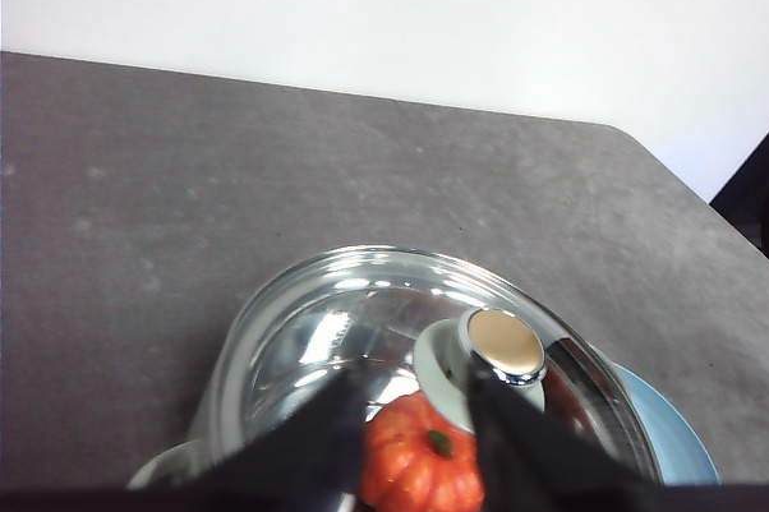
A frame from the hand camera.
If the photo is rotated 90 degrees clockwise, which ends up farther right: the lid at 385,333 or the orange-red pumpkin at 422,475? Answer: The lid.
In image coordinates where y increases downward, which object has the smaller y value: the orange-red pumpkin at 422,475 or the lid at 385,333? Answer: The lid.
